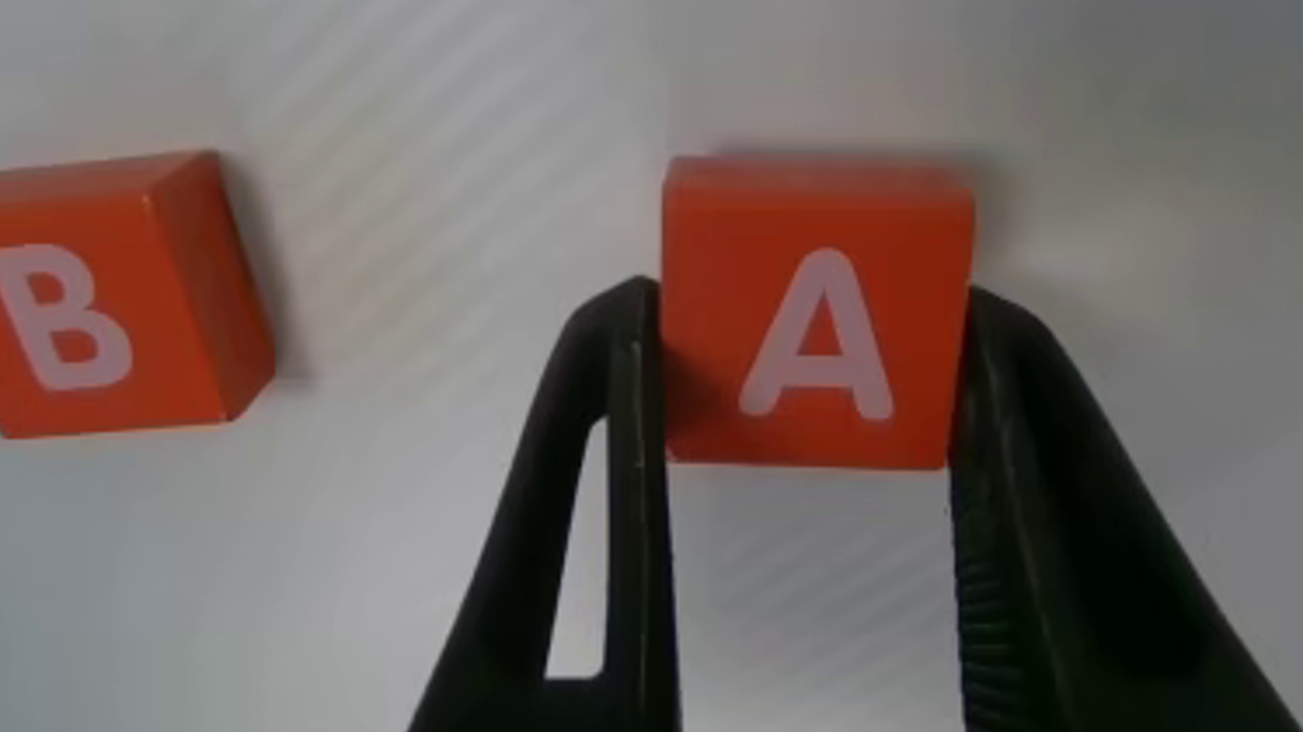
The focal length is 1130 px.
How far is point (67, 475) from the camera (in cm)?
15.4
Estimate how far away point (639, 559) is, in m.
0.087
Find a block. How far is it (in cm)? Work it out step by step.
Position in the image: (81, 259)
Edge pixels: (77, 166), (105, 429)
Size in the image = sqrt((105 - 77)^2 + (429 - 166)^2) = 264 px
Real size ≈ 3.1 cm
Depth = focal length * real size / size in the image = 1130 * 3.1 / 264 = 13.3 cm
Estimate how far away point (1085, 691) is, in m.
0.074
